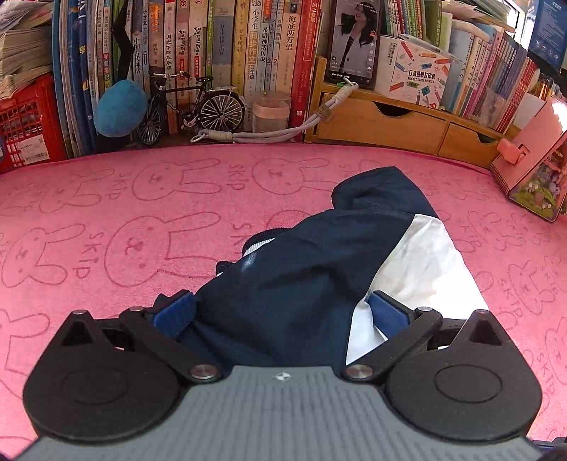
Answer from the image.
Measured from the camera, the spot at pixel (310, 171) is 30.6 centimeters away.
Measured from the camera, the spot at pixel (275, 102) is 33.1 centimeters away.
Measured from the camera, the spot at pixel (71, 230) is 19.4 centimeters away.
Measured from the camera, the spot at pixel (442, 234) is 15.9 centimeters away.
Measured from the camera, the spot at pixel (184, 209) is 23.5 centimeters away.
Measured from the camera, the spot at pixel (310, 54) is 28.3 centimeters away.
